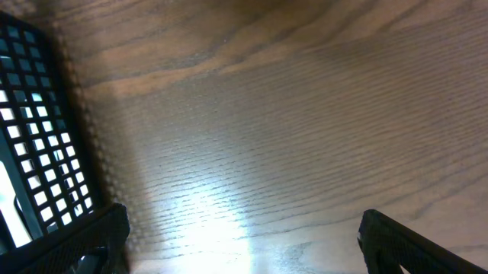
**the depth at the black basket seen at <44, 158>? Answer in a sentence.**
The camera is separated from the black basket seen at <44, 158> by 0.184 meters.

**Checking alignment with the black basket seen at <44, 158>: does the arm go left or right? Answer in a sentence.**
With the gripper as reference, the black basket seen at <44, 158> sits to the left.

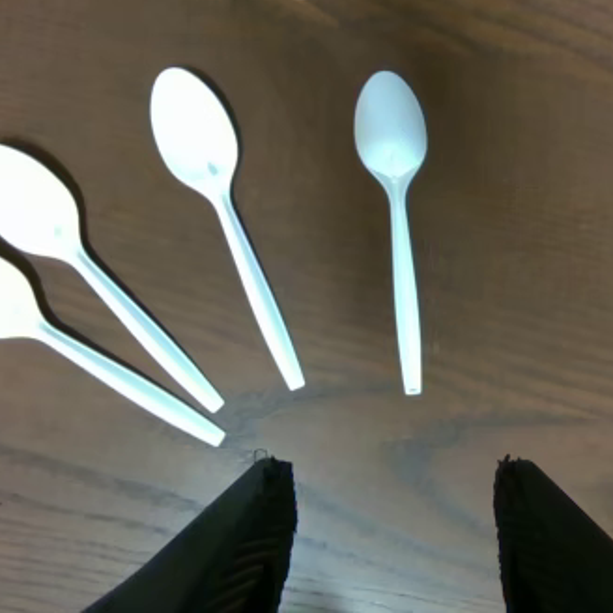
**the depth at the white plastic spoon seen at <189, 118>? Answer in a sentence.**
The camera is separated from the white plastic spoon seen at <189, 118> by 0.305 meters.

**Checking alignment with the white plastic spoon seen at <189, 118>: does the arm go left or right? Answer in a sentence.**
With the gripper as reference, the white plastic spoon seen at <189, 118> sits to the left.

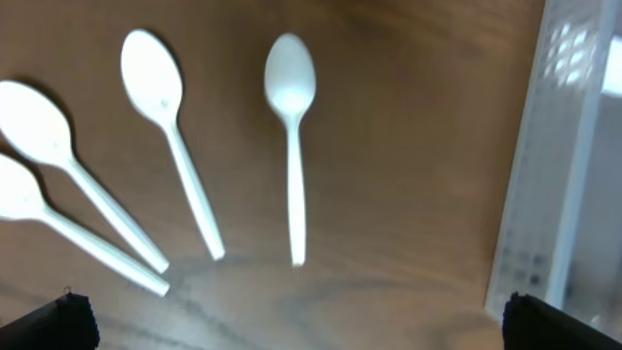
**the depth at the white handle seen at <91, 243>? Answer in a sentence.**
The camera is separated from the white handle seen at <91, 243> by 0.308 meters.

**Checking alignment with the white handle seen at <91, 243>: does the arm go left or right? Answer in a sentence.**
With the gripper as reference, the white handle seen at <91, 243> sits to the left.

